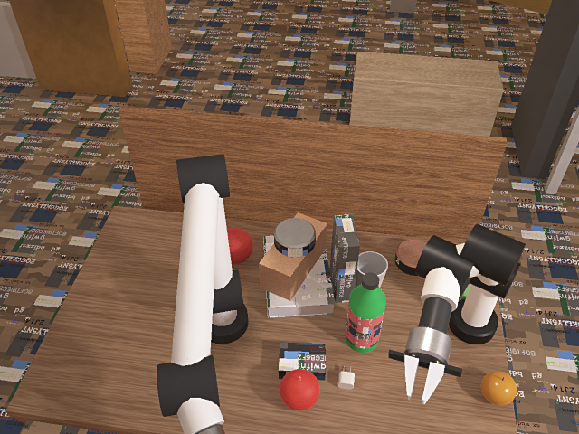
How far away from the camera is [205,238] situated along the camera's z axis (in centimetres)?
93.6

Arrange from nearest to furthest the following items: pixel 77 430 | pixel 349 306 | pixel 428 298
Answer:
pixel 428 298, pixel 349 306, pixel 77 430

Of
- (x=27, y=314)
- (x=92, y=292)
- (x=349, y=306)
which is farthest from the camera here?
(x=27, y=314)

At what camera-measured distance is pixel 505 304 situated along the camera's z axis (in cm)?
211.4

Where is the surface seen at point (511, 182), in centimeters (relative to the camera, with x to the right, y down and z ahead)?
(100.8, -15.8, 260.1)

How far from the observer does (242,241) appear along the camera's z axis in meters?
1.25

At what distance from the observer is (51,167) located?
267.8cm

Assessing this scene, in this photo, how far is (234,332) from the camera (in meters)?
1.12

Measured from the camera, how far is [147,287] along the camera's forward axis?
1244mm

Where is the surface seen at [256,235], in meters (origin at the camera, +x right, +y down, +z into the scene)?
(-0.078, 0.044, 1.353)

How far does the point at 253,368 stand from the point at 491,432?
44.4 centimetres

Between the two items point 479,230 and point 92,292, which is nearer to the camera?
point 479,230

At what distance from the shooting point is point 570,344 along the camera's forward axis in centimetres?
199.2

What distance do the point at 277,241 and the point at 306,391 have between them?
0.30 meters

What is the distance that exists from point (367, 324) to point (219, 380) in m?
0.30

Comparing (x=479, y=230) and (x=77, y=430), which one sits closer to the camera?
(x=479, y=230)

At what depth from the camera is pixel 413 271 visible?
4.104 feet

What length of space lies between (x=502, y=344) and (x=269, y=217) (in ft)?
2.35

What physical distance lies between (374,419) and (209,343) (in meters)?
0.35

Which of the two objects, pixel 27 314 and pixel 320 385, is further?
pixel 27 314

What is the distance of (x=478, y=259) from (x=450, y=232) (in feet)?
2.31

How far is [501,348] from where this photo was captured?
1133mm

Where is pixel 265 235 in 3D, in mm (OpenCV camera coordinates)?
(-57, 44, 1353)
